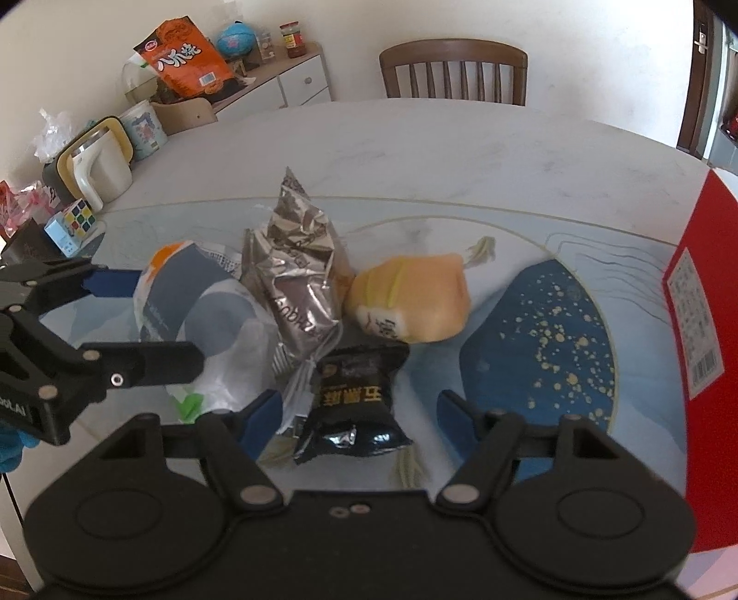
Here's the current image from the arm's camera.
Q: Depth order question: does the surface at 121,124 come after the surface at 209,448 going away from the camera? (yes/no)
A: Yes
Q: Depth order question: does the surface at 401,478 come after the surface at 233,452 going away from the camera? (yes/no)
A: Yes
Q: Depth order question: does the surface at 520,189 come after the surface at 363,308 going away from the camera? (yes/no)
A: Yes
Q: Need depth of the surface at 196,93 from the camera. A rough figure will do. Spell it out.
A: Sixty-two centimetres
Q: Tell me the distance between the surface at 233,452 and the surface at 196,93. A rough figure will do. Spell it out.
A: Eighty-seven centimetres
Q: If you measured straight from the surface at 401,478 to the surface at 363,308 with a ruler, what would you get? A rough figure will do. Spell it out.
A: Nine centimetres
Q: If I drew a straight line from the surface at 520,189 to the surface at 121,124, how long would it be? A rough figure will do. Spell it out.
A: Seventy-six centimetres
